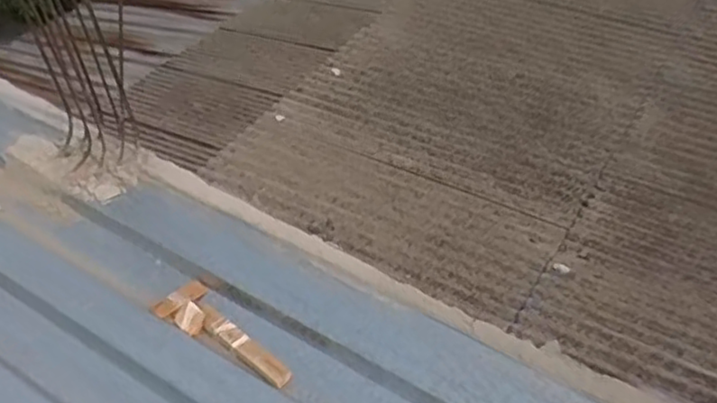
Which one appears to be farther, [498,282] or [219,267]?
[498,282]

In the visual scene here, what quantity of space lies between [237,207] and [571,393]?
1.149 metres

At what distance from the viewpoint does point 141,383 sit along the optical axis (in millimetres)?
1742

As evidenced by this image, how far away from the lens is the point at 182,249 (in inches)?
82.54

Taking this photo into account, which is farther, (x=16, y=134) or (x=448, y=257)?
(x=448, y=257)

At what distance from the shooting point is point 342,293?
193.4 cm

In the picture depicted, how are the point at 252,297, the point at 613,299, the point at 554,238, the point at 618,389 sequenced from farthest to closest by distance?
the point at 554,238
the point at 613,299
the point at 252,297
the point at 618,389

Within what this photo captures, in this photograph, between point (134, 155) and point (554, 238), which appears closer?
point (134, 155)

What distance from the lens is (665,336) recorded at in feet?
7.988

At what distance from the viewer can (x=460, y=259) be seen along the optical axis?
2800mm

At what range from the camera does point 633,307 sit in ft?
8.320

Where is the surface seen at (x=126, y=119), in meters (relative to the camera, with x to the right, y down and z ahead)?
(-0.817, -0.289, 2.399)

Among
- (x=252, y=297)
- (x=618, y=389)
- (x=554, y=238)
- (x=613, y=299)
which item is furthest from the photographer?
(x=554, y=238)

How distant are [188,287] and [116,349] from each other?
0.845 feet

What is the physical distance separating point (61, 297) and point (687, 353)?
2.071 m

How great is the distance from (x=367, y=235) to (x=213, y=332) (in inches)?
48.74

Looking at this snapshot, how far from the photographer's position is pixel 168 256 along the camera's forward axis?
2.061 m

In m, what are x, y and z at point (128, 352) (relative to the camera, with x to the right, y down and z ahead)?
(-0.616, 0.404, 1.813)

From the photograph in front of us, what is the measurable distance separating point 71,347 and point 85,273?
10.50 inches

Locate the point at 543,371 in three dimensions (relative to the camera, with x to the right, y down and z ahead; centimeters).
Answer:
(47.2, 43.6, 171.6)

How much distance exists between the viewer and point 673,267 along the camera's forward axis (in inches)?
105.66

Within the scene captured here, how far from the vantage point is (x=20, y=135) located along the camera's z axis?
7.735 ft

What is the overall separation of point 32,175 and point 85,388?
0.864 meters
